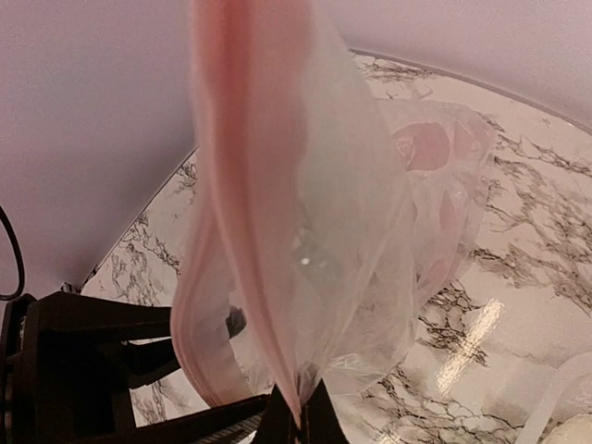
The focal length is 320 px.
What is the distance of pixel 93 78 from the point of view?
1.449 feet

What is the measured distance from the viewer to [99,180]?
1.748 feet

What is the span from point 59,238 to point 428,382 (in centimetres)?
65.1

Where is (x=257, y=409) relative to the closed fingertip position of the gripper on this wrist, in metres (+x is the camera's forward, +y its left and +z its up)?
(-0.002, 0.011, -0.010)

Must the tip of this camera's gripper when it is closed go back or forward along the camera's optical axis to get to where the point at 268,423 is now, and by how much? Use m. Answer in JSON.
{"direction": "back", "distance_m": 0.030}

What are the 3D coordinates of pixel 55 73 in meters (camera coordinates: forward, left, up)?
(0.391, 0.383, 0.240)

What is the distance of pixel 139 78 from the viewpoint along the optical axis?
1.635ft

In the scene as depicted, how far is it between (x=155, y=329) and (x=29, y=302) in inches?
2.57

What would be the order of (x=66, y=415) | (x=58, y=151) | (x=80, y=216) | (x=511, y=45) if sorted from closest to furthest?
1. (x=66, y=415)
2. (x=511, y=45)
3. (x=58, y=151)
4. (x=80, y=216)

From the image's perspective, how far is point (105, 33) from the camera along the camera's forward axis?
0.417 m

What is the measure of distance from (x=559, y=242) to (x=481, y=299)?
0.108 m

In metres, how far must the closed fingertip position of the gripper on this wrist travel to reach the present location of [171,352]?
0.066

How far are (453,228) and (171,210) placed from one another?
1.388 feet

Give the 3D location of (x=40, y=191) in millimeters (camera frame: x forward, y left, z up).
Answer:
(457, 450, 50)

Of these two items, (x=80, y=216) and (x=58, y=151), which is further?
(x=80, y=216)

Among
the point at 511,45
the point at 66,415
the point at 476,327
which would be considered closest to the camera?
the point at 66,415

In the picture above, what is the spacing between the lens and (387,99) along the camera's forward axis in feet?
1.402

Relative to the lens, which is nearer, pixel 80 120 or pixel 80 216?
pixel 80 120

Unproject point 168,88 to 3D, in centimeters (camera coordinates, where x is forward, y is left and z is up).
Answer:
(54.6, 22.8, 25.0)

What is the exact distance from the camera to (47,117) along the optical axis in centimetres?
41.4

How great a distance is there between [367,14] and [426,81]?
0.514 ft

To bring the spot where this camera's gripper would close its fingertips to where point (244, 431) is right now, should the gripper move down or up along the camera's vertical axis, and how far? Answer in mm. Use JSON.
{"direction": "down", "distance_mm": 23}

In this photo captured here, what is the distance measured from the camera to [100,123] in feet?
1.599

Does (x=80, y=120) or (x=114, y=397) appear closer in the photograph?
(x=114, y=397)

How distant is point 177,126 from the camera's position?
0.597 m

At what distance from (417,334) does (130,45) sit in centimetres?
60.5

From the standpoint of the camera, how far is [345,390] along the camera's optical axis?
0.902ft
